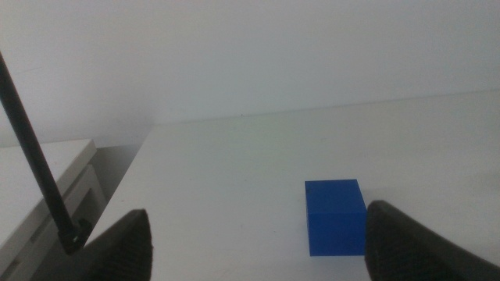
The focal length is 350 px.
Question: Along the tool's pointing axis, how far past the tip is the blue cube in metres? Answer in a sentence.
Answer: Ignoring sideways offset, the blue cube is ahead of the fingertips along the approach axis by 0.179 m.

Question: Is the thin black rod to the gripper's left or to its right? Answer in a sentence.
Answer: For alignment with the thin black rod, the direction of travel is left.

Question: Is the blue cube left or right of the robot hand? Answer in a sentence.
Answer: The lateral correction needed for the blue cube is to the right.

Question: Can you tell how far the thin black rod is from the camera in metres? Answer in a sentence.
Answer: The camera sees the thin black rod at a depth of 0.378 m.

